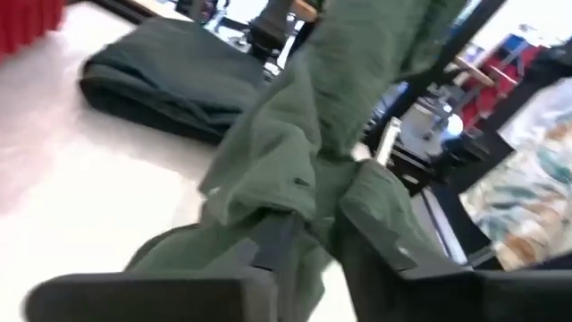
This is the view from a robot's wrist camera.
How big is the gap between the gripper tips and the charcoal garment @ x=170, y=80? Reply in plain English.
roughly 0.407 meters

